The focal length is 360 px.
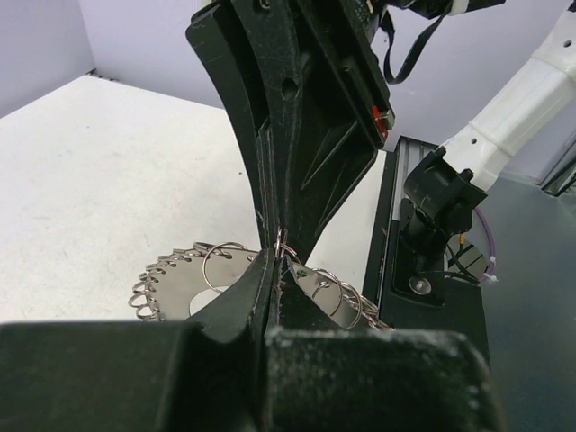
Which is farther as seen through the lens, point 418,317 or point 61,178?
point 61,178

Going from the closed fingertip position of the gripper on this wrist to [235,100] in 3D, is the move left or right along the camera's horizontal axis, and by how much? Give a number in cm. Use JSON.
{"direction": "left", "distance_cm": 1.9}

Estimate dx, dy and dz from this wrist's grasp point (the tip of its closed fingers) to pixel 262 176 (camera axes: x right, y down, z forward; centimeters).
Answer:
(-0.6, -3.7, 1.6)

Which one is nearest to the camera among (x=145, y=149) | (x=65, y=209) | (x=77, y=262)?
(x=77, y=262)

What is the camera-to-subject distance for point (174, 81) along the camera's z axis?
807 mm

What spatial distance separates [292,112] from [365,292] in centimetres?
36.2

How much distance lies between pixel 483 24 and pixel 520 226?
0.34 metres

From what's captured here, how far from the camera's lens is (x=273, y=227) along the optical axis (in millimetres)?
166

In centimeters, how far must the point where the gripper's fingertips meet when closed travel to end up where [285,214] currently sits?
2.3

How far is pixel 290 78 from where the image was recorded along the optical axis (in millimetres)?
146

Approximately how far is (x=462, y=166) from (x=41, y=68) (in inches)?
31.37

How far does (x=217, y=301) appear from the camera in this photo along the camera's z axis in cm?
9.2

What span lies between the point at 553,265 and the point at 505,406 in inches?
10.70

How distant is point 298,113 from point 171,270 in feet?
0.31

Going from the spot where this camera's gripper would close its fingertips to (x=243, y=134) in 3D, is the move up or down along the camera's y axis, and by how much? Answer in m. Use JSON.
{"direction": "up", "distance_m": 0.058}

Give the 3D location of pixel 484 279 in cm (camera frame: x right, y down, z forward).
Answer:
(28.3, 8.4, 50.0)

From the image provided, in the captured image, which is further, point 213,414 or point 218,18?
point 218,18

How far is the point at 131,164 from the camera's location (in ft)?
1.94

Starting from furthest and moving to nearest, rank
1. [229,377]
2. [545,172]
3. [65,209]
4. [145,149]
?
1. [545,172]
2. [145,149]
3. [65,209]
4. [229,377]

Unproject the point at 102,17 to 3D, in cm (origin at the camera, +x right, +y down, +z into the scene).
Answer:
(-39.9, -43.9, 75.7)

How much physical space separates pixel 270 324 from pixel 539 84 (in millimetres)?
431

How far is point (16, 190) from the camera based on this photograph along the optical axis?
0.52 m

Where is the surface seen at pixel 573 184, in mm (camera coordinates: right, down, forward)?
(572, -70, 695)

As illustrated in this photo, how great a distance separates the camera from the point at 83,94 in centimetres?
72.9

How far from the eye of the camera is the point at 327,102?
0.543ft

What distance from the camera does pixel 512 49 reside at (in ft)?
1.92

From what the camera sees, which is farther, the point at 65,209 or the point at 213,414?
the point at 65,209
